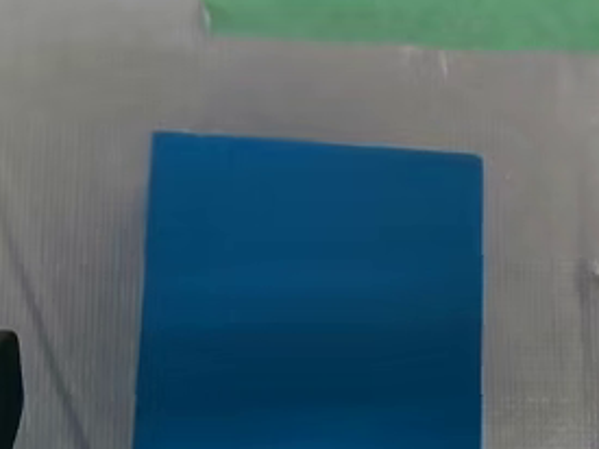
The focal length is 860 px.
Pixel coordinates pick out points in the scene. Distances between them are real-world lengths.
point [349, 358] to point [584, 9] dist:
87 millimeters
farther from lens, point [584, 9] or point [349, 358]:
point [584, 9]
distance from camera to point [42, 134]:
134 millimeters
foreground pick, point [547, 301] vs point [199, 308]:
point [199, 308]
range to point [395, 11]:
146 millimeters
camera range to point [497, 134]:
147 millimeters
